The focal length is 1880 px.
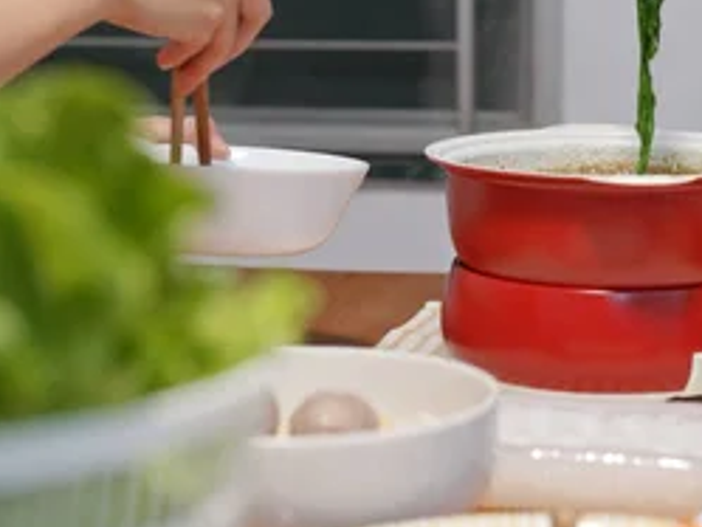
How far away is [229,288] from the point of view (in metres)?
0.59

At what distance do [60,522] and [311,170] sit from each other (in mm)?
909

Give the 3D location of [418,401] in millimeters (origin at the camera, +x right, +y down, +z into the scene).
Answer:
(38, 77, 1046)

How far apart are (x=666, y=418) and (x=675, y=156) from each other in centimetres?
45

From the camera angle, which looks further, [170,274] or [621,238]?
[621,238]

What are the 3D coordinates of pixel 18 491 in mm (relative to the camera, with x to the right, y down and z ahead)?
(-86, 60, 500)

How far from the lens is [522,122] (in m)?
3.01

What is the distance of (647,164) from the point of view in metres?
1.55

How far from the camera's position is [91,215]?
1.67 ft

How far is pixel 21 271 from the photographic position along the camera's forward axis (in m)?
0.50

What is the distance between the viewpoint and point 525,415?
46.4 inches

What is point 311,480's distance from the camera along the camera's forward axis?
0.92 meters

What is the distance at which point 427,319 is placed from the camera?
5.46 ft

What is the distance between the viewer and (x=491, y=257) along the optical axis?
1.43 meters

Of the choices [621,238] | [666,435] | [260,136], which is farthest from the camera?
[260,136]

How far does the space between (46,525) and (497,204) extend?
930 mm

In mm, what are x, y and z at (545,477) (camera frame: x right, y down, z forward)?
(112, 124, 1082)

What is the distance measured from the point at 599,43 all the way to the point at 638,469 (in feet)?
6.11

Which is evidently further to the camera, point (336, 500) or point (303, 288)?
point (336, 500)

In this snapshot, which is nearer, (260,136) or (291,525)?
(291,525)

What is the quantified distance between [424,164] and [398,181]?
0.05 meters

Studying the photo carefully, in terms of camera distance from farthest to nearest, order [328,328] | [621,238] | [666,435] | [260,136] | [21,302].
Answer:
[260,136] > [328,328] > [621,238] > [666,435] > [21,302]

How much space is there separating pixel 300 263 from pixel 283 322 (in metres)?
2.40
